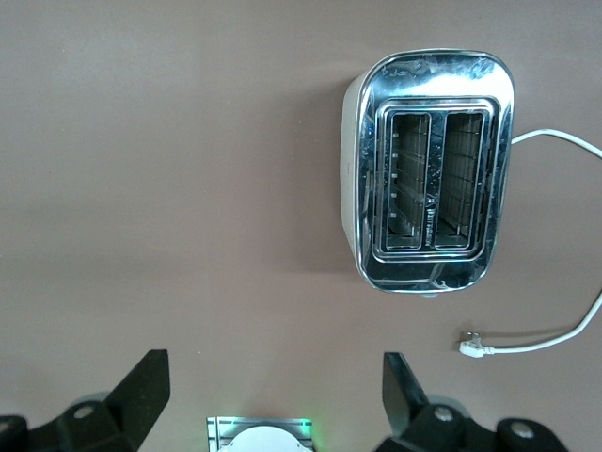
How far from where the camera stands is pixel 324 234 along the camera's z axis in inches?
22.51

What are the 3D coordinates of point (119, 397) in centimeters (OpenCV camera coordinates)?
(-5.8, 5.4, 11.4)

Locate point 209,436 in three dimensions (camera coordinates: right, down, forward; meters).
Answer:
(-0.180, 0.400, 0.691)

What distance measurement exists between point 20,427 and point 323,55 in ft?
1.644

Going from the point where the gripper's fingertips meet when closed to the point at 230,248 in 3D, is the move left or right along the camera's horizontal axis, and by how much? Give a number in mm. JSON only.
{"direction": "left", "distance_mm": 104}

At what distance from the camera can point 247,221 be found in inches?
22.24

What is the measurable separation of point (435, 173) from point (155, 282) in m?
0.462

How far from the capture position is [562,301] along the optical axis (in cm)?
61.0

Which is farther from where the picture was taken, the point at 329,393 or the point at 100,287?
the point at 329,393

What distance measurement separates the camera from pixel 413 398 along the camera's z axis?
4.48 inches

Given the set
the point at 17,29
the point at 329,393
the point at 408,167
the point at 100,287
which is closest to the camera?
the point at 408,167

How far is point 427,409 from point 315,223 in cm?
46.3

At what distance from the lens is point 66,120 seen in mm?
518

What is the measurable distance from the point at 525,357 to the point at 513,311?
0.099 metres

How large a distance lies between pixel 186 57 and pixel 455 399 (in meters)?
0.727

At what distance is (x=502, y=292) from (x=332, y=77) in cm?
44.2

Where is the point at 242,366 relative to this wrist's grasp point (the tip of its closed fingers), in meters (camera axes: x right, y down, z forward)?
(-0.098, 0.187, 0.480)

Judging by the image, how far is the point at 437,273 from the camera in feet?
1.286

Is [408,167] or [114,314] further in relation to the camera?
[114,314]

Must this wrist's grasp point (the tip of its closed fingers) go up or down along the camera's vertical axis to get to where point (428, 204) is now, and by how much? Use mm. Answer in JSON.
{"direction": "up", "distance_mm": 83}

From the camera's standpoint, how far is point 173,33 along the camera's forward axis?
48.7 cm

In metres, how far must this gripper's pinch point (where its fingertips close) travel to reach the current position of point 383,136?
0.255

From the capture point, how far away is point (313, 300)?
0.607 metres

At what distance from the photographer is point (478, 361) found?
25.34 inches

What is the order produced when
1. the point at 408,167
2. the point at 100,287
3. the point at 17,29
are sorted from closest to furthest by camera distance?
the point at 408,167, the point at 17,29, the point at 100,287

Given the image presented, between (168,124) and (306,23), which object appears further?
(168,124)

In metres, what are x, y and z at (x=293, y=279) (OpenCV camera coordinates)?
(-0.016, 0.084, 0.595)
